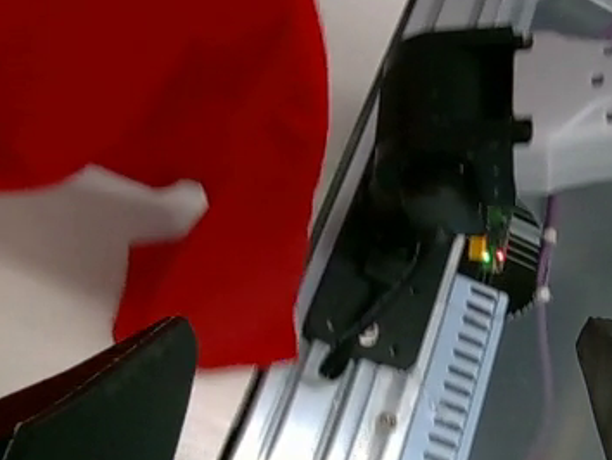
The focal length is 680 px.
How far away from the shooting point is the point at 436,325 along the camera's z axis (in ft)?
1.350

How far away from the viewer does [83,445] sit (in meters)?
0.106

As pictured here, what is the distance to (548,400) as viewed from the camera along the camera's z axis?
0.409 meters

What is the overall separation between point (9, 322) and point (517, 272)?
301mm

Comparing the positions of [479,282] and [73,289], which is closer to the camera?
[73,289]

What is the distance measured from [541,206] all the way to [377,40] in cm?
16.7

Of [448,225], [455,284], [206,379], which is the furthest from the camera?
[455,284]

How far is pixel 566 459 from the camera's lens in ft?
1.303

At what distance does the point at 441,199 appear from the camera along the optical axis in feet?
1.007

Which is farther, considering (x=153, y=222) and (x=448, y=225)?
(x=153, y=222)

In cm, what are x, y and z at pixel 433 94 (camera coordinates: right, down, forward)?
(5.8, -6.1, 30.2)

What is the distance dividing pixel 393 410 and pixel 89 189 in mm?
216

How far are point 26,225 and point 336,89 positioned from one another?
0.209m

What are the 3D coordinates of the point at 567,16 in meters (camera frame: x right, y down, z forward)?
(0.214, -0.175, 0.531)

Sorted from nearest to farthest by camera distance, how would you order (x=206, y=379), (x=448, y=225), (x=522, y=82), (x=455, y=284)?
(x=522, y=82) → (x=448, y=225) → (x=206, y=379) → (x=455, y=284)

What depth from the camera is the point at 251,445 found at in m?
0.369

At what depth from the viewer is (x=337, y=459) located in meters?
0.373

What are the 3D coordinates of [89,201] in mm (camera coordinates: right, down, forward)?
(-121, -16, 401)

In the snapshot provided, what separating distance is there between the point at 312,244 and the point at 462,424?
142 mm

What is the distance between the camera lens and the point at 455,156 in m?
0.289

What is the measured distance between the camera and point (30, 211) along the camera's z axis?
15.47 inches

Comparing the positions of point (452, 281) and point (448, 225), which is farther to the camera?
point (452, 281)

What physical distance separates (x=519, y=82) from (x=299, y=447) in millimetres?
225
